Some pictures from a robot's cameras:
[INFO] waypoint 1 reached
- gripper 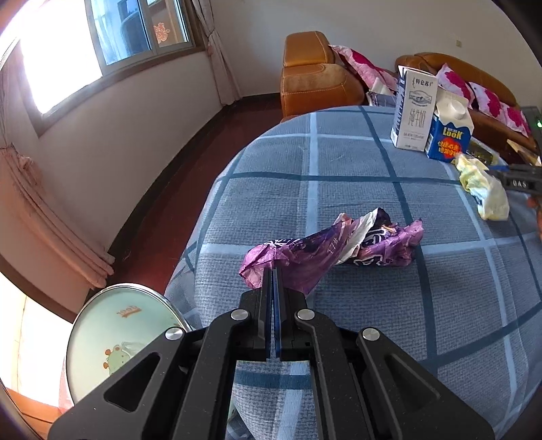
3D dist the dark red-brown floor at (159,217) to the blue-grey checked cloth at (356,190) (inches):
51
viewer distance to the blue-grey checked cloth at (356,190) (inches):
9
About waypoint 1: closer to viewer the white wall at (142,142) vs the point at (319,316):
point at (319,316)
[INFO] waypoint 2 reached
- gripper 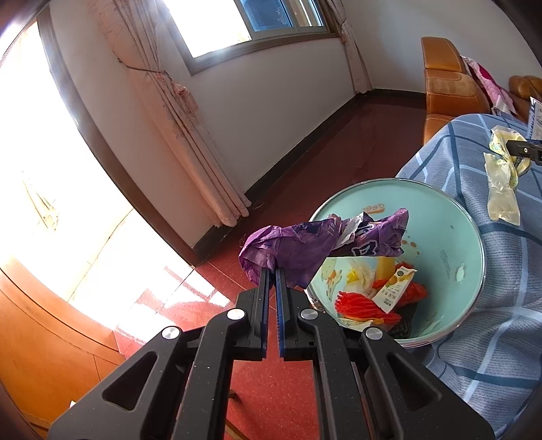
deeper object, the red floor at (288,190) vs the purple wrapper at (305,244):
red floor
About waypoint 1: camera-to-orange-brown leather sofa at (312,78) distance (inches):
33
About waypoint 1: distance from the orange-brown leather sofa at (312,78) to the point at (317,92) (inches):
4
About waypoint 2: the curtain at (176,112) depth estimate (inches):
27
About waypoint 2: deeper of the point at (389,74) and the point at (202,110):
point at (389,74)
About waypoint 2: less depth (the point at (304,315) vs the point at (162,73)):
point at (304,315)
